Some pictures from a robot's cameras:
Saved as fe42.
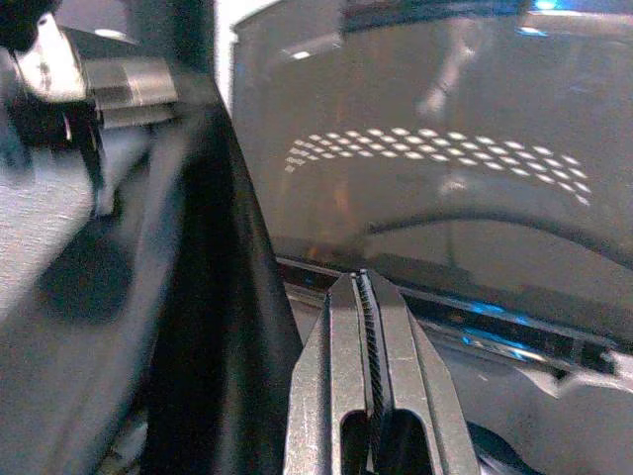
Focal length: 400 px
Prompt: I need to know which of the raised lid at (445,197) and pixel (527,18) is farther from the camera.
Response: The raised lid at (445,197)

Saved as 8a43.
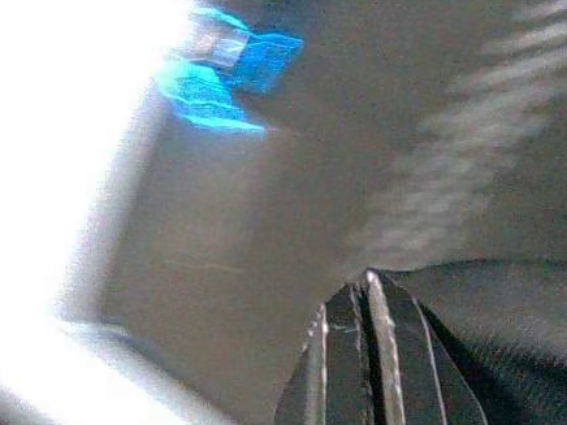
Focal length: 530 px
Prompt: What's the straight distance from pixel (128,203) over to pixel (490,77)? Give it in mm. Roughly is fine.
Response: ~197 mm

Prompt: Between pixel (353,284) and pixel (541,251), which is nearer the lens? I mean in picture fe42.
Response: Pixel (353,284)

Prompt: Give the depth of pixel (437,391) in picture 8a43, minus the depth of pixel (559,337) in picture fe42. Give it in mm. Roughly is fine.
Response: -211 mm

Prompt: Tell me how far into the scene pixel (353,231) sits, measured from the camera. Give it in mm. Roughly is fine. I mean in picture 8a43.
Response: ~269 mm

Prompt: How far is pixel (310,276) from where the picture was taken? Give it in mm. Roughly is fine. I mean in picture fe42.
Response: ~396 mm

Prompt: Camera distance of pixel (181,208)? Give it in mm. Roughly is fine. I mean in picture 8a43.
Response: ~274 mm

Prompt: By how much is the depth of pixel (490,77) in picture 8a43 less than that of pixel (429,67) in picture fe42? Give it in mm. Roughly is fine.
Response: 54 mm

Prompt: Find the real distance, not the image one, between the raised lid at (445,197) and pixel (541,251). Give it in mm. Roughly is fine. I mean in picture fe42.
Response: ~85 mm

